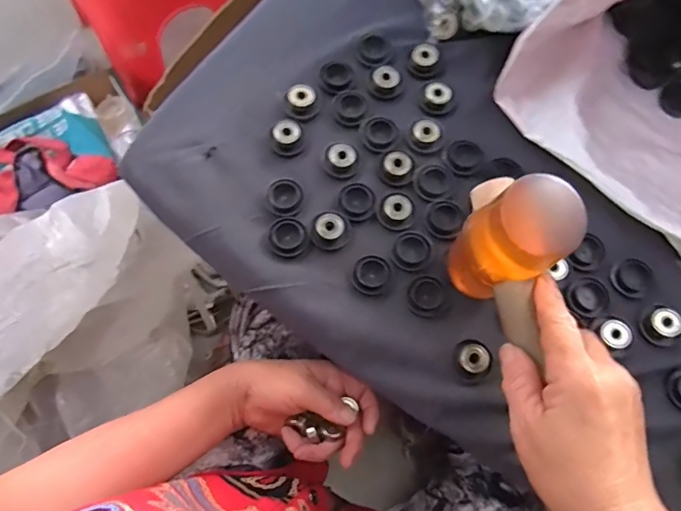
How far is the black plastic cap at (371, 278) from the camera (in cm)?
39.8
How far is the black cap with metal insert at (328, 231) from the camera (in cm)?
40.4
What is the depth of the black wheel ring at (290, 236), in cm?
40.3
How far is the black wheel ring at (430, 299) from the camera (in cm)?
39.3
